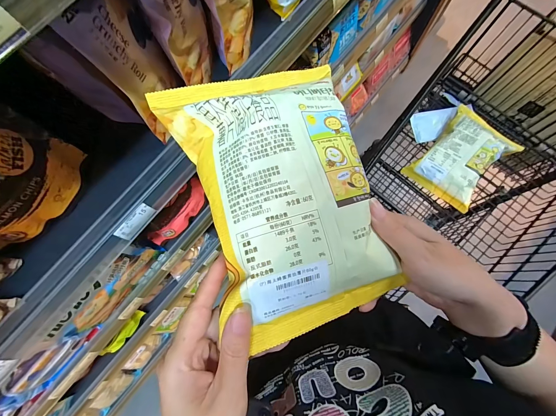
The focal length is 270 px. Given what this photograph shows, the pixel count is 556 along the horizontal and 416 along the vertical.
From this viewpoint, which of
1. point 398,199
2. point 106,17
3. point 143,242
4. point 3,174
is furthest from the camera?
point 398,199

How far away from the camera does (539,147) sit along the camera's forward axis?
70.4cm

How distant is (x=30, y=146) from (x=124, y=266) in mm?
288

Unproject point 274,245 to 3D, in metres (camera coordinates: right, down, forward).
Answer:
(-0.002, 0.026, 0.182)

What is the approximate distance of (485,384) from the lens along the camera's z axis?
0.750ft

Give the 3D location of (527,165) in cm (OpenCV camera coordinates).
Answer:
(70.1, -12.1, 74.7)

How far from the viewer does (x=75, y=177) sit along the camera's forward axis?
40.7 centimetres

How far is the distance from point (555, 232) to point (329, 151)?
640mm

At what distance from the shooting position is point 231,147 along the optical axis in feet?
0.665

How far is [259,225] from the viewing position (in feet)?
0.604

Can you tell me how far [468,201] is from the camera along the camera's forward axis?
63.9cm

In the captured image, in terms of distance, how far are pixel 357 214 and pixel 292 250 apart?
58mm

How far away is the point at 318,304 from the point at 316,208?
0.079 m

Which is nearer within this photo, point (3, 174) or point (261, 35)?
point (3, 174)

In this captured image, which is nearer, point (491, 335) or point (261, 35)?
point (491, 335)

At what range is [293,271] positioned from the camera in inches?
7.31

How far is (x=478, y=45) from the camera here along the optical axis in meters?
0.658

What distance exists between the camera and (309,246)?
18.8cm

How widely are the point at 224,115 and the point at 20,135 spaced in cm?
29.3

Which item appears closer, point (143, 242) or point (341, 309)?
point (341, 309)

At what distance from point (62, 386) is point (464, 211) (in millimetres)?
1060

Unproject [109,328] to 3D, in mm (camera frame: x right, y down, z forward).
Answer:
(-414, 297, 655)

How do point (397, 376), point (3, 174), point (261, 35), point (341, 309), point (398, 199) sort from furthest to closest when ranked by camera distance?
1. point (398, 199)
2. point (261, 35)
3. point (3, 174)
4. point (397, 376)
5. point (341, 309)
